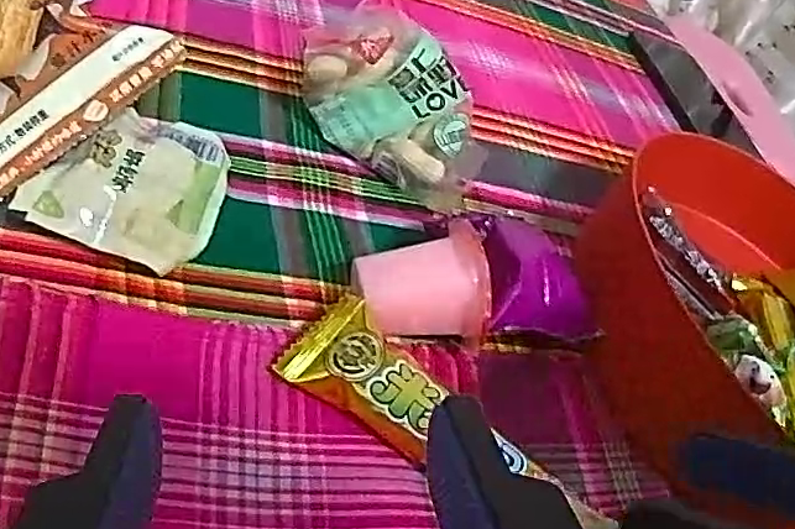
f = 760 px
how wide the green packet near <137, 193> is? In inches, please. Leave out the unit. 2.2
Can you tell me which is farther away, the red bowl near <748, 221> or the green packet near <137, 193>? red bowl
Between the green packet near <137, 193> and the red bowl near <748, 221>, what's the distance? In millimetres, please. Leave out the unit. 349
